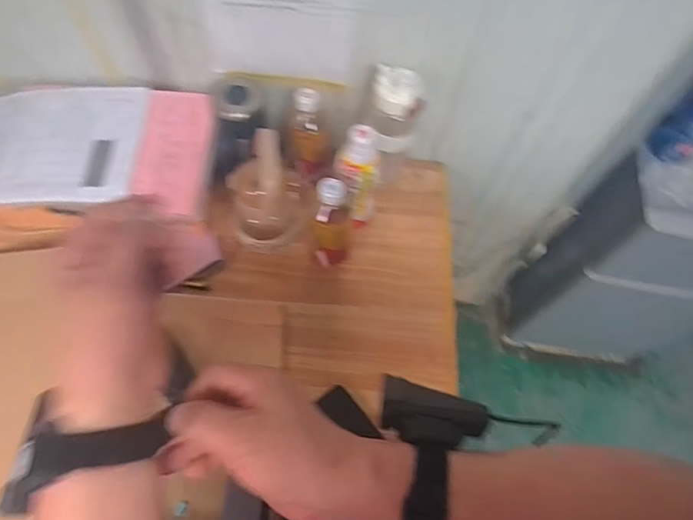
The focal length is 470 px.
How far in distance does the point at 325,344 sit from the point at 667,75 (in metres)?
0.604

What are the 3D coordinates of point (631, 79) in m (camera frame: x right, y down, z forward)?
(0.389, -0.247, 0.659)

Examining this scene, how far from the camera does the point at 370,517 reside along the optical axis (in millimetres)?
288

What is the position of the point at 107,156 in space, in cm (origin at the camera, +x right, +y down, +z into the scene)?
(-37.0, -16.0, 70.5)

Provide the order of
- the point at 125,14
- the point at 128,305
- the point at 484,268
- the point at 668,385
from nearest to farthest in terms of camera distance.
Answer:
the point at 128,305, the point at 125,14, the point at 484,268, the point at 668,385

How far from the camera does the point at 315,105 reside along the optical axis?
0.704 meters

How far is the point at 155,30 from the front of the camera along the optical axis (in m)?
0.664

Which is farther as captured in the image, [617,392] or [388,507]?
[617,392]

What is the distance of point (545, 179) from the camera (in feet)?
2.909

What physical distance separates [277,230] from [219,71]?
0.850 ft

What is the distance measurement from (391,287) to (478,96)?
0.329 metres

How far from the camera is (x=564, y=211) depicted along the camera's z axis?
959mm

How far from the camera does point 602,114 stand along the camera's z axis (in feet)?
2.365

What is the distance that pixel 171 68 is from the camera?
2.379 ft

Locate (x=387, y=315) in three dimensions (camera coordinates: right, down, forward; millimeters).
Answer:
(63, 87, 742)

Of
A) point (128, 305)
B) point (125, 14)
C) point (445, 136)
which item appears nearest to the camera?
point (128, 305)

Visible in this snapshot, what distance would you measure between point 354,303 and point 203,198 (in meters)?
0.293

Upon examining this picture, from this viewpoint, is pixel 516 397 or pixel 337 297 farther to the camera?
pixel 516 397

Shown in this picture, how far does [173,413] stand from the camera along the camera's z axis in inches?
12.15

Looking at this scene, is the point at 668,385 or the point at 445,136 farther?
the point at 668,385

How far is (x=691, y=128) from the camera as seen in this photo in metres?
0.863

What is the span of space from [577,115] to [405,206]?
0.306 m

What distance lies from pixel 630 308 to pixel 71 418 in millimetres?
1472
